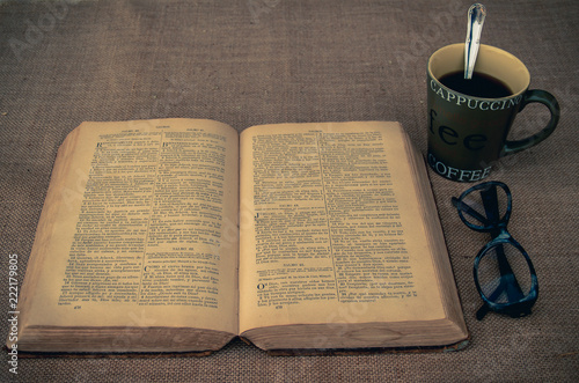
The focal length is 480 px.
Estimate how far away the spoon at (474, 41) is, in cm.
55.9
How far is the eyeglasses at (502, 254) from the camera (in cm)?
52.9
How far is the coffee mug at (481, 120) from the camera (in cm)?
56.5
